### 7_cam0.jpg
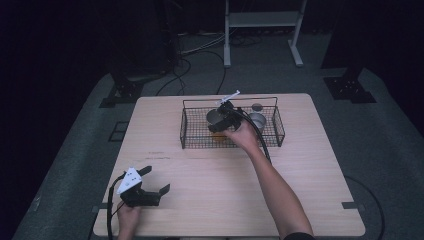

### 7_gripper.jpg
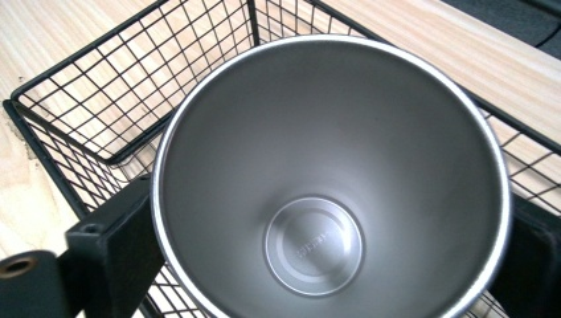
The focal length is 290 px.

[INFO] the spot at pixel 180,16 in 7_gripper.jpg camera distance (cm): 26.4
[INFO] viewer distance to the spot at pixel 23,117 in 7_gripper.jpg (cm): 12.3
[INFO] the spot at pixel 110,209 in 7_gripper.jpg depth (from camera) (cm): 6.5
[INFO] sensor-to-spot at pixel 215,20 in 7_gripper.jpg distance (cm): 26.0
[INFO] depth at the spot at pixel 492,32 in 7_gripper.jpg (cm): 23.9
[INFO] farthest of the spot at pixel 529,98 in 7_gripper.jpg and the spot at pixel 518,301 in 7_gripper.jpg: spot at pixel 529,98 in 7_gripper.jpg
